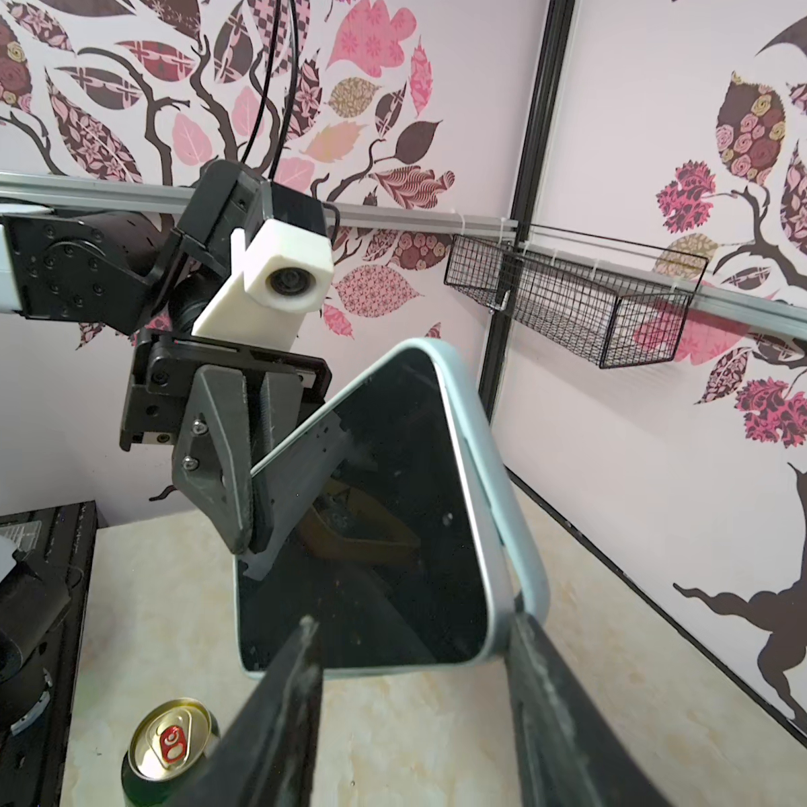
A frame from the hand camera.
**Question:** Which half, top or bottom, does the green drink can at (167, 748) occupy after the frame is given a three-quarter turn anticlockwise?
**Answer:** top

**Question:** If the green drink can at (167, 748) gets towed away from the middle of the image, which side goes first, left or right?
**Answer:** left

